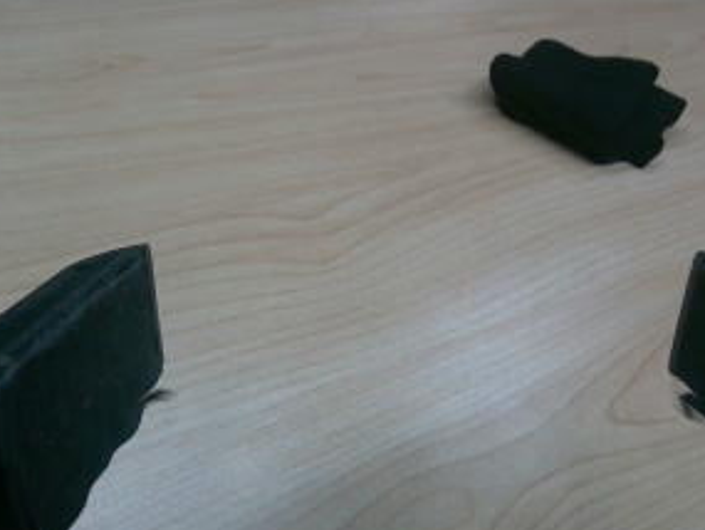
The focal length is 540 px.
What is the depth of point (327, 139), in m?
0.26
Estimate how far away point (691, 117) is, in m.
0.32
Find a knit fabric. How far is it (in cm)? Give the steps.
Pixel: (580, 95)
Opposite edges: (494, 84), (673, 123)
Span in the image = sqrt((673 - 494)^2 + (123 - 84)^2) = 183 px
Real span ≈ 9.6 cm
Depth = focal length * real span / span in the image = 540 * 9.6 / 183 = 28.3 cm
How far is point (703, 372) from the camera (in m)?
0.09
